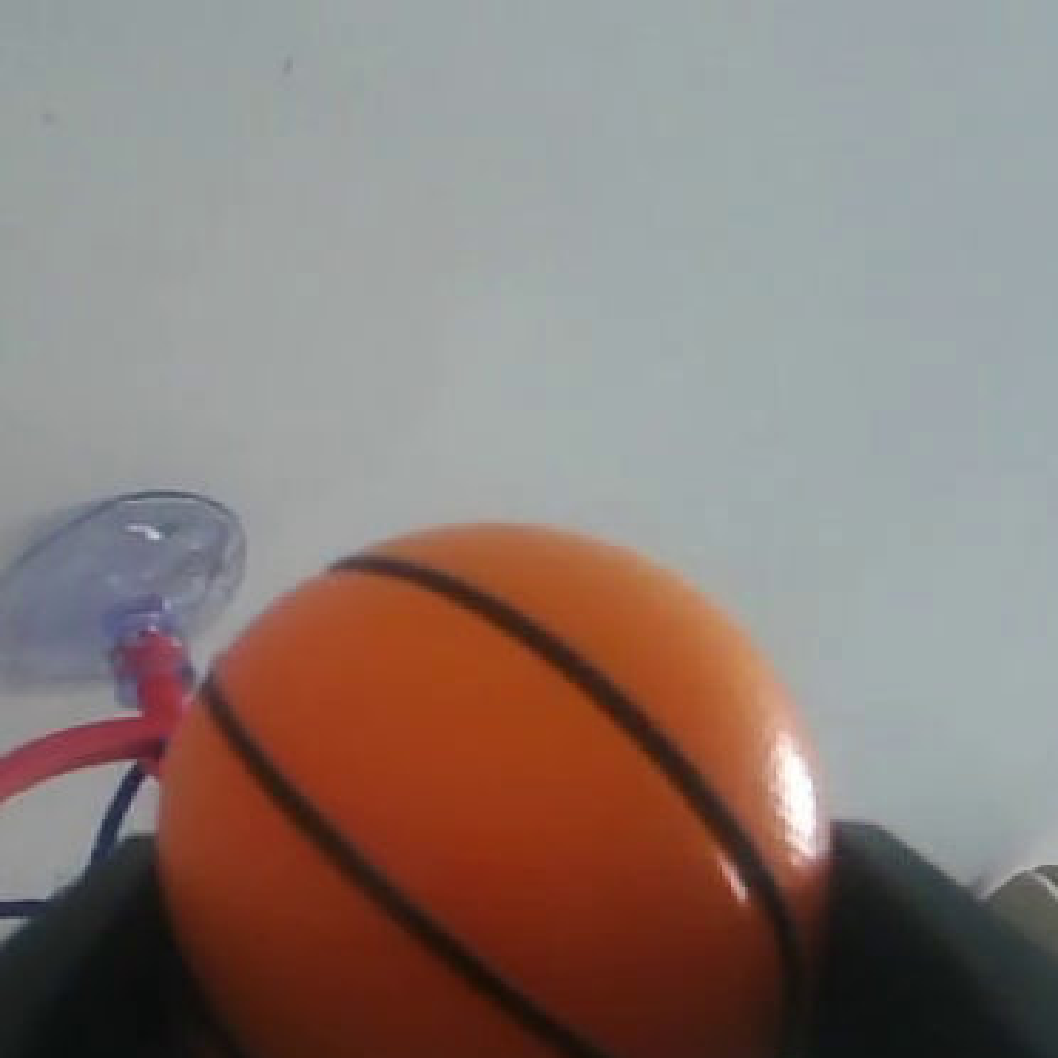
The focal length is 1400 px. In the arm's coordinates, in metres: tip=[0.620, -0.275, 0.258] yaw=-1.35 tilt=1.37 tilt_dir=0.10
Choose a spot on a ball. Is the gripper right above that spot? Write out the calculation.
Ball: pixel (496, 880)
Going straight down, the gripper lands at: (514, 992)
Offset right in the picture ≈ -0.013 m
Offset up in the picture ≈ -0.008 m (measured parallel to the ground, though from here the point appears above the landing spot)
Picture right, in the arm's axes = (cos(yaw), sin(yaw)) = (cos(-1.35), sin(-1.35)) = (0.219, -0.976)
Picture up, in the arm's axes = (-sin(yaw), cos(yaw)) = (0.976, 0.219)
Move = offset right * picture right + offset up * picture up = -0.013 * (0.219, -0.976) + (-0.008) * (0.976, 0.219) = (-0.011, 0.011) m
New position = tip + move = (0.620, -0.275) + (-0.011, 0.011) = (0.609, -0.264) m
Length of the move = sqrt((-0.011)^2 + 0.011^2) = 0.016 m
Lined up (within 0.02 m)? 0.016 < 0.02, so yes
